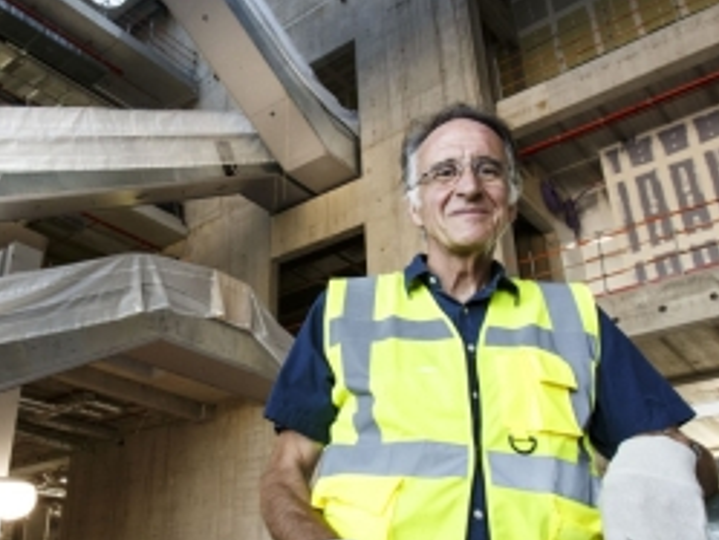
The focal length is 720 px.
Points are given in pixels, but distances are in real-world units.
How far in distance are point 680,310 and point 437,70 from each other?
543cm

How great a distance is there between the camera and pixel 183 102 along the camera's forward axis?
54.1 ft

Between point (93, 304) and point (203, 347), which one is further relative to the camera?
point (203, 347)

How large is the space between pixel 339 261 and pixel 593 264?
5010 mm

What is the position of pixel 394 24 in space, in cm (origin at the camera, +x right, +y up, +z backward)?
(55, 450, -1338)

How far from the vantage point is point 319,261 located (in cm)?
1473

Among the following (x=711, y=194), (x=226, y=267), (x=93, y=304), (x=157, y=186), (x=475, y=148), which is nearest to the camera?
(x=475, y=148)

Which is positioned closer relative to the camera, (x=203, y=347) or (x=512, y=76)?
(x=203, y=347)

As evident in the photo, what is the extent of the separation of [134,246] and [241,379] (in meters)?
5.27

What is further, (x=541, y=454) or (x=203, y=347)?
(x=203, y=347)

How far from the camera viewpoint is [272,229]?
537 inches

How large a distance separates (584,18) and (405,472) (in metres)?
14.0

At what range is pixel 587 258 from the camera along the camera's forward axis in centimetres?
1257

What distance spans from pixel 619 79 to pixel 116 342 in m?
8.09

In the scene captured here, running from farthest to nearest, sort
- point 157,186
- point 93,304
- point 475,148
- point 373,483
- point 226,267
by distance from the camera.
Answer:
1. point 226,267
2. point 157,186
3. point 93,304
4. point 475,148
5. point 373,483

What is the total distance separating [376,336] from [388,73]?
39.5ft

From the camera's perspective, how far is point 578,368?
59.4 inches

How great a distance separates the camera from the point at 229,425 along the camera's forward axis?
13110 millimetres

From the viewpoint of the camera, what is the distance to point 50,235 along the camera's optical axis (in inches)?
558

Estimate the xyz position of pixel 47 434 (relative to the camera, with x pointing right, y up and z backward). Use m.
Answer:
(-7.56, -3.96, -16.61)

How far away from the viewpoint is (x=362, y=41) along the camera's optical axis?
13.7 metres

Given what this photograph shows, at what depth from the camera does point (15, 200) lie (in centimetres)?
780

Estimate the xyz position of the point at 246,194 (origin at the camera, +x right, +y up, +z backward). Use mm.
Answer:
(-2096, 1353, -12853)
